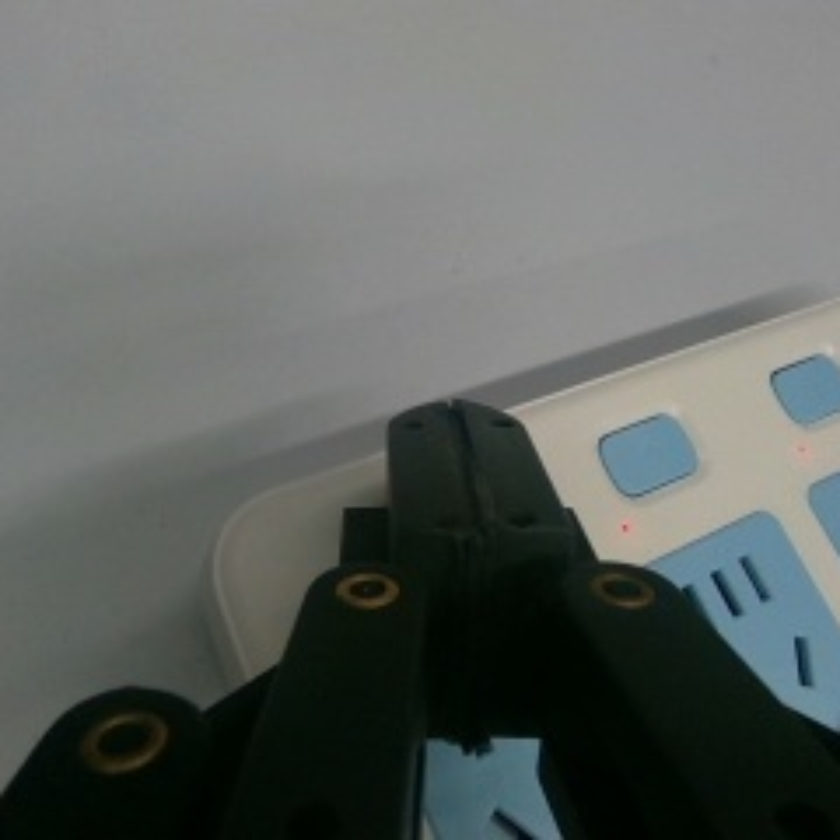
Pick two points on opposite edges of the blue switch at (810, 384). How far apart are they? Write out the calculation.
Actual span ~ 1.1 cm
Opposite edges: (799, 360), (825, 414)
Span in the image = sqrt((825 - 799)**2 + (414 - 360)**2) = 60 px
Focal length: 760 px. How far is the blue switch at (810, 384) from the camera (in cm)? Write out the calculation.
Depth = focal length * actual span / span in the image = 760 * 1.1 / 60 = 13.9 cm
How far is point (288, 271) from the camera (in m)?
0.16
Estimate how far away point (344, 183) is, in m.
0.17
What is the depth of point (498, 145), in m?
0.19
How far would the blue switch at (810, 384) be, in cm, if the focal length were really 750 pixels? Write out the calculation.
Depth = focal length * actual span / span in the image = 750 * 1.1 / 60 = 13.8 cm
